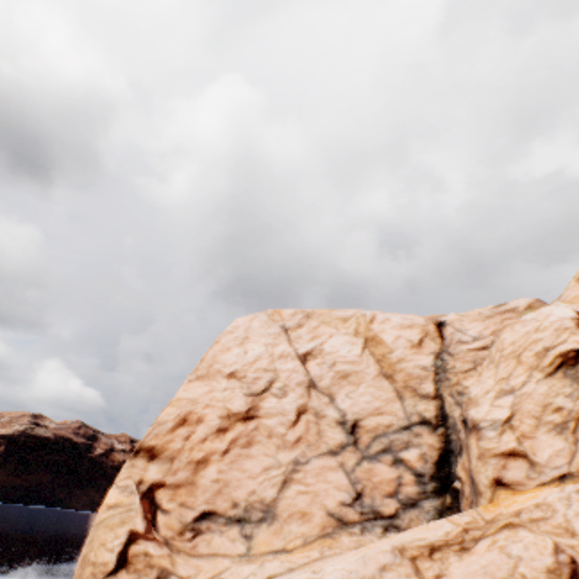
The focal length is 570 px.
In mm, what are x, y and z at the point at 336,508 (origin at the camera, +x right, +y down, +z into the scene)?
(3781, 17992, 44891)

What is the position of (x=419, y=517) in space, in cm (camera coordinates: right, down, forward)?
(1004, 1818, 4425)

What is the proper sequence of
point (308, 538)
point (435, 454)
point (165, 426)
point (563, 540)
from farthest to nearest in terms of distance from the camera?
point (165, 426) > point (435, 454) > point (308, 538) > point (563, 540)

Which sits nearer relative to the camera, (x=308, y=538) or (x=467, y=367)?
(x=308, y=538)

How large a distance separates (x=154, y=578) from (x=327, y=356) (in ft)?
90.0

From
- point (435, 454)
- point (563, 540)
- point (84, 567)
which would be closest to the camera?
point (563, 540)

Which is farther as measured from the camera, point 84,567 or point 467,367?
point 467,367

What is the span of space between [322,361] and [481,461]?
2212 cm

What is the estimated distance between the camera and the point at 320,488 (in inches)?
1831

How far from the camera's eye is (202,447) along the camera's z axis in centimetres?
5061

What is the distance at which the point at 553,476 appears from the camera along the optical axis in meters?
34.0

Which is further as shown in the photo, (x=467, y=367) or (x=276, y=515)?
(x=467, y=367)

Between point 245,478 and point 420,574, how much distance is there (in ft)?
79.9

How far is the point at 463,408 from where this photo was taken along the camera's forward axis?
144 ft

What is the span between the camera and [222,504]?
155 feet

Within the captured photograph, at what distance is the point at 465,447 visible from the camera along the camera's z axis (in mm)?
41843

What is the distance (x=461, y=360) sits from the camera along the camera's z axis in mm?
50098

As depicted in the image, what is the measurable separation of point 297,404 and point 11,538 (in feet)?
108

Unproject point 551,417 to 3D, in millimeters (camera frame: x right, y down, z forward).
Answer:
(15630, 8200, 36479)

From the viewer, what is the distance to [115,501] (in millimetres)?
44273

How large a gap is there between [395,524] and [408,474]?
4.36m

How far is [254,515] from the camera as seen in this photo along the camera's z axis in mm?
45893

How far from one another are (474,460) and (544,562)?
13837 millimetres
